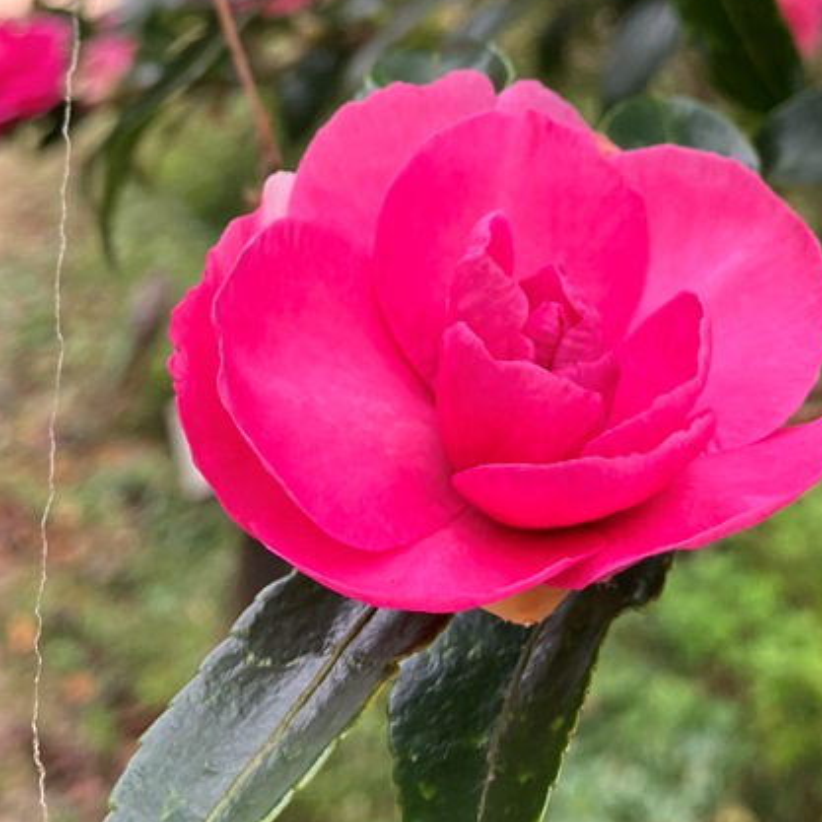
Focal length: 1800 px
Prompt: Give me the range from the camera to the camellia petal seen at (357, 405). Give it in centimetres.
Response: 19.8 cm

Prompt: please estimate depth for the pink camellia flower seen at (503, 355)
Give it in centimetres.
Response: 19.5 cm

Prompt: How much distance lies between the camellia petal seen at (357, 405) and the pink camellia flower seen at (503, 355), point to point? Give it in centimetres.
Response: 1.7 cm

